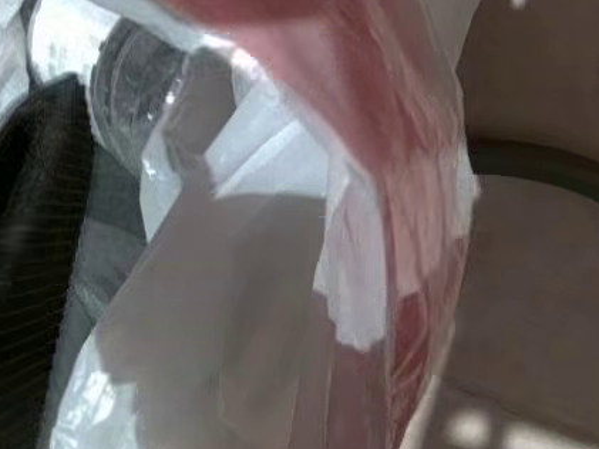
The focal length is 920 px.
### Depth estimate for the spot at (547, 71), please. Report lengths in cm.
I'd say 38.9 cm.

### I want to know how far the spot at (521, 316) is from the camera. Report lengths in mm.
The spot at (521, 316) sits about 426 mm away.

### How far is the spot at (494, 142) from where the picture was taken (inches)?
That's 15.9 in.

